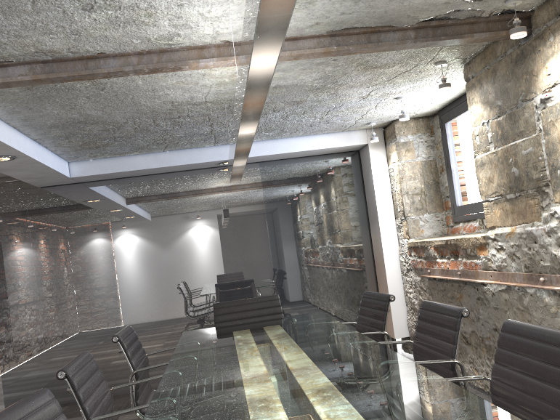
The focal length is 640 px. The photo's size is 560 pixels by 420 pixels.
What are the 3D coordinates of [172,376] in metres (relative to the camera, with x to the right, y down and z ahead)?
(-0.43, 0.67, 2.59)

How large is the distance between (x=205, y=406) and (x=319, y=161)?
4.51 m

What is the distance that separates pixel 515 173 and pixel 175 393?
2241mm

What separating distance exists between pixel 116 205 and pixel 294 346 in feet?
11.9

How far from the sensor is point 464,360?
4.61m

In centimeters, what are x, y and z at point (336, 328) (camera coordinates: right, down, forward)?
(30, 62, 334)

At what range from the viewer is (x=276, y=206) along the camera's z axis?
6.23m

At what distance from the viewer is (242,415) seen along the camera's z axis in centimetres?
180

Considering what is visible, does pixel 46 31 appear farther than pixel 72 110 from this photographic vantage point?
No

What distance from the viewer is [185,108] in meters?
4.26

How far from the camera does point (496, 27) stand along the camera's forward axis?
322cm

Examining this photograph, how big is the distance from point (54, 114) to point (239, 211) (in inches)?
99.2

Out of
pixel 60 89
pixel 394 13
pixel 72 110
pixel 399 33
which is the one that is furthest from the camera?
pixel 72 110

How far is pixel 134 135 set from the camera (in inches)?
194

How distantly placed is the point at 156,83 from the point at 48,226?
2.98 metres

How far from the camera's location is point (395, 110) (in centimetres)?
524

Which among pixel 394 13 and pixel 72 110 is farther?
pixel 72 110

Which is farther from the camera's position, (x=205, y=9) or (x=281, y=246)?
(x=281, y=246)

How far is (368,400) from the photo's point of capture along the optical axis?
1772 mm

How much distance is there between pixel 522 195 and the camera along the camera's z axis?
11.4ft

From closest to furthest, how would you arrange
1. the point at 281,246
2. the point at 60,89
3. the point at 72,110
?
the point at 60,89 → the point at 72,110 → the point at 281,246

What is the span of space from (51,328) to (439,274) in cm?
355

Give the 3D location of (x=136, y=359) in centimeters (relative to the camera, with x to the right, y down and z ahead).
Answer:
(-75, 78, 336)
